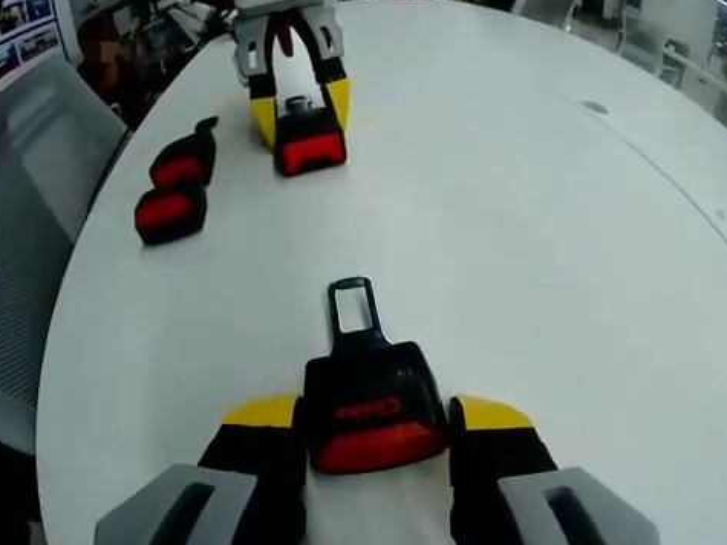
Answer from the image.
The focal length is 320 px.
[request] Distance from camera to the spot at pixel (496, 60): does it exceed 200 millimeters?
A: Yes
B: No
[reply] A
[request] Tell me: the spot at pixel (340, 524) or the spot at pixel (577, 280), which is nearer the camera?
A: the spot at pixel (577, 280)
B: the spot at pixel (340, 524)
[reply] B
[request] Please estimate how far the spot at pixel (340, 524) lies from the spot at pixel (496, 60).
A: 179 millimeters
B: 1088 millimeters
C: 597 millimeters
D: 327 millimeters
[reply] C
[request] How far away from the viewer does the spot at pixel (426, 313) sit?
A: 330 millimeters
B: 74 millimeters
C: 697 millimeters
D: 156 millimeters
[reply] D
